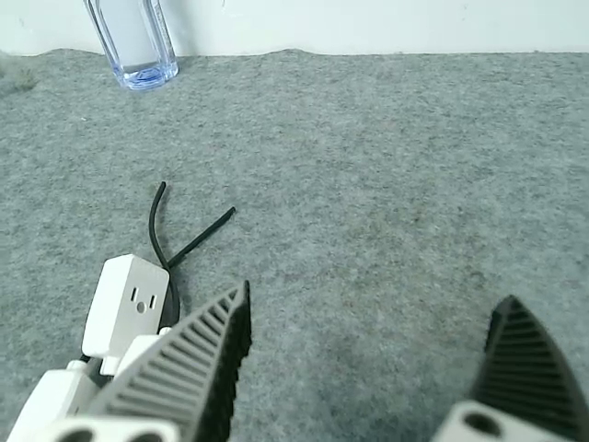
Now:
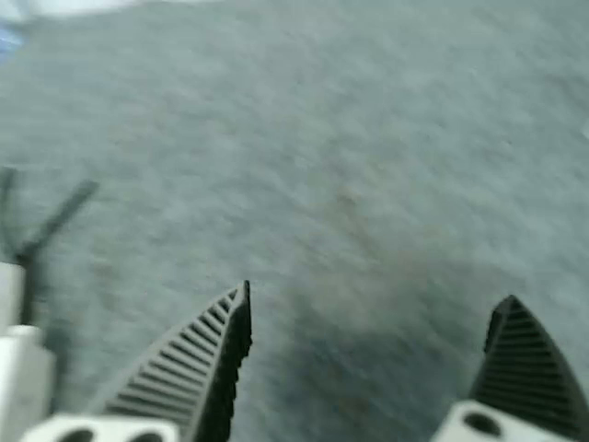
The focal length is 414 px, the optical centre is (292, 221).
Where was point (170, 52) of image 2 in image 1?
[310, 100]
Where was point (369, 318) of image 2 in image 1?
hidden
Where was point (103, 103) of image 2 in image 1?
[248, 139]
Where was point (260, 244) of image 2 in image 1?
[381, 295]
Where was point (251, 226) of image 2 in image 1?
[374, 276]
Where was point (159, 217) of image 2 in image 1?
[289, 251]
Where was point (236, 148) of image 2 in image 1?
[364, 198]
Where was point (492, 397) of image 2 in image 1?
on the gripper
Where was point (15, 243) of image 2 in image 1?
[165, 251]
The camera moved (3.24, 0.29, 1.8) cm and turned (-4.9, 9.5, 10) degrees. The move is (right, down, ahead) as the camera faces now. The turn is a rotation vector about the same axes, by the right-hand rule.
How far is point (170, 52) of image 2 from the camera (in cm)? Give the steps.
Match in image 1: (310, 100)
Lens distortion: small
Without the rotation = (310, 100) rotated by (4.9, -9.5, -10) degrees = (215, 64)
Shift in x = 215 − 170 = 45 px
Pixels from centre = 215 − 292 = -77 px
Depth = (focal length × move right − pixels from centre × move ahead) / shift = (414 × 3.24 − (-77) × 1.8) / 45 = (1341.36 − (-138.6)) / 45 = 1479.96 / 45 = 32.9 cm
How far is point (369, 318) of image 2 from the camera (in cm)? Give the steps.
Match in image 1: hidden, so can't triangulate
Estimated depth ≈ 19.6 cm
